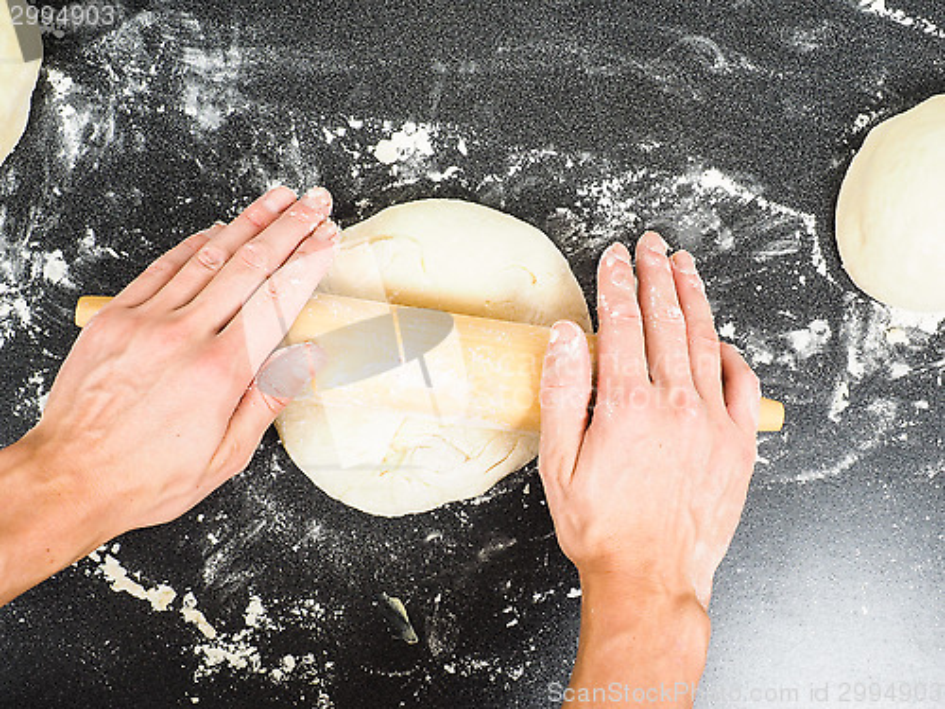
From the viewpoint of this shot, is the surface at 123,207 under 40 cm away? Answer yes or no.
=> no
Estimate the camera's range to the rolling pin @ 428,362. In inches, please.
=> around 21.9 in
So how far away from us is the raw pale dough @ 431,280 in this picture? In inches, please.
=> around 23.7 in
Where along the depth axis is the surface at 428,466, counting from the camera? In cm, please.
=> around 61.2 cm
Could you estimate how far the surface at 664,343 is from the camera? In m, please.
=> around 0.552 m
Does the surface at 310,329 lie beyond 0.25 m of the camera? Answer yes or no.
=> yes
